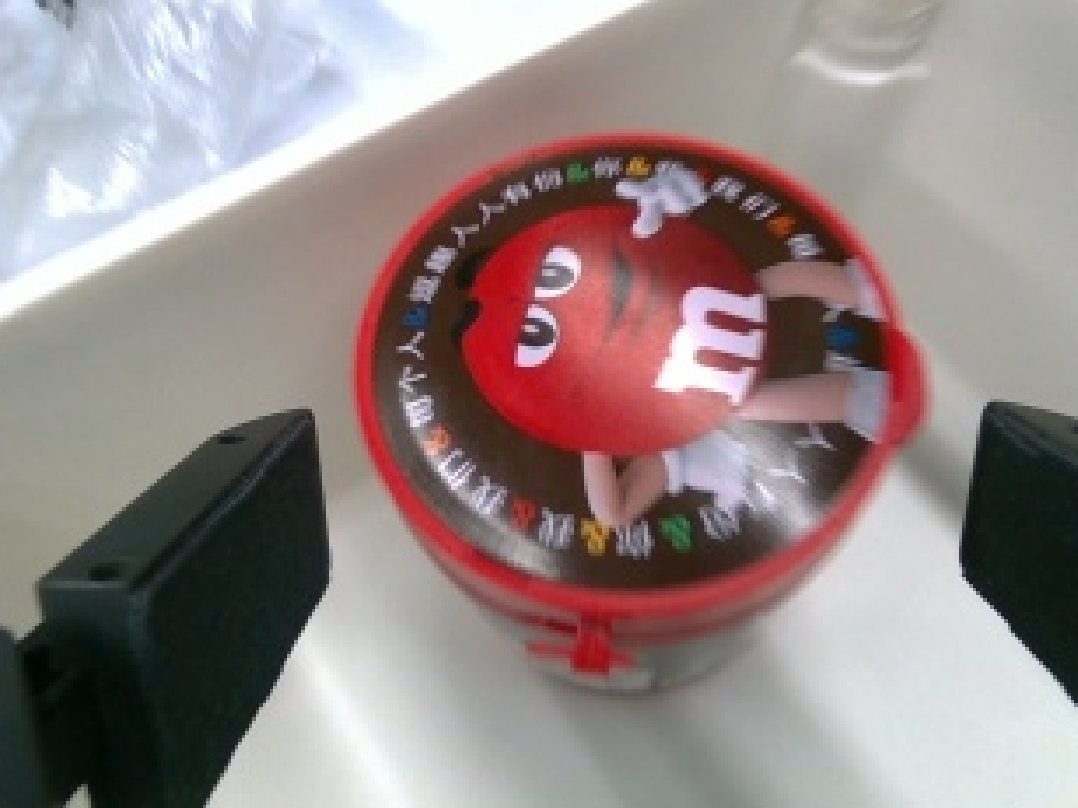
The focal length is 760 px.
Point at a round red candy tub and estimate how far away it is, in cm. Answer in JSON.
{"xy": [635, 341], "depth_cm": 8.8}
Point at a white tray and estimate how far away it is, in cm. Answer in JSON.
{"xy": [1069, 180], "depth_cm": 12.3}
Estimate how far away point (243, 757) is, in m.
0.138
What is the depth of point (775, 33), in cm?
12.8
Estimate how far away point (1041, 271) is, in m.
0.135
